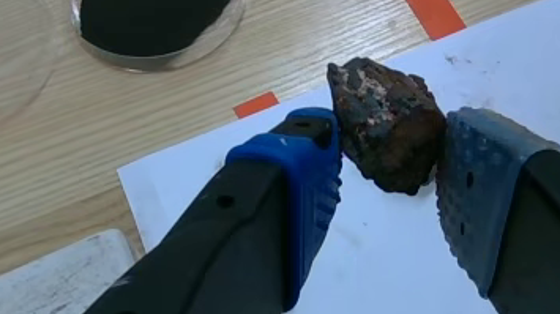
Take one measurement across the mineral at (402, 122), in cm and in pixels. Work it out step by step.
Physical size ≈ 2.2 cm
Endpoints: (342, 135), (442, 114)
Size in pixels = √((442 - 342)² + (135 - 114)²) = 102 px
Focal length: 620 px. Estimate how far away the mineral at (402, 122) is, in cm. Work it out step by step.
Distance = focal length · physical size / size in pixels = 620 · 2.2 / 102 = 13.4 cm
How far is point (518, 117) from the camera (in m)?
0.281
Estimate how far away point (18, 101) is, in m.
0.276
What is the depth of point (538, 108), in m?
0.284
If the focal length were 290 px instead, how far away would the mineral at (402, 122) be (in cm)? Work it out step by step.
Distance = focal length · physical size / size in pixels = 290 · 2.2 / 102 = 6.3 cm
